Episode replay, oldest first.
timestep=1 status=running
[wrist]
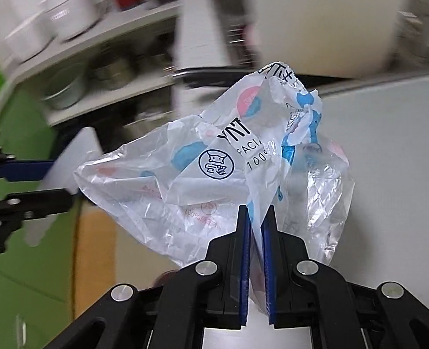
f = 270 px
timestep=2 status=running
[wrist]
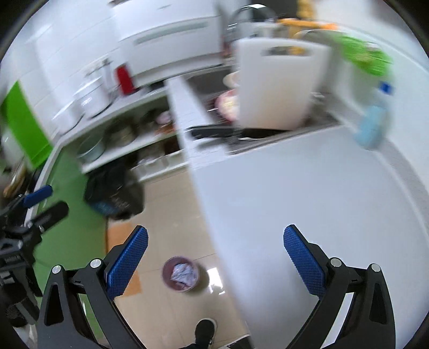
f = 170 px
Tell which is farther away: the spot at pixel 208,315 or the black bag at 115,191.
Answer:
The black bag at 115,191
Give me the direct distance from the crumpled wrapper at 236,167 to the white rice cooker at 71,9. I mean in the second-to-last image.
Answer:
Around 1.233 metres
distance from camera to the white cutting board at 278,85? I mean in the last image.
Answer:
Around 0.299 metres
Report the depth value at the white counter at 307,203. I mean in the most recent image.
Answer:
Around 0.263 metres
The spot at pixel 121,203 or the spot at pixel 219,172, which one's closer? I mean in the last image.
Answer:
The spot at pixel 219,172
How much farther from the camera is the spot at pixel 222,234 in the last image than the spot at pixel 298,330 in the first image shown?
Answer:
0.051 metres
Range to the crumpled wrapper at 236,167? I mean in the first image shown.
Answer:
Around 0.125 metres
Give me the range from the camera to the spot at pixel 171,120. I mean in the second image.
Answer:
Around 1.111 metres
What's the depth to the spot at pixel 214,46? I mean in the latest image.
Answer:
Around 0.729 metres
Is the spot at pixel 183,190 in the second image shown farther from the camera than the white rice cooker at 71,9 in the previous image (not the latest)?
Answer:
Yep
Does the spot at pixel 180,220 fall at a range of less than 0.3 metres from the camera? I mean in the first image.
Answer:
Yep
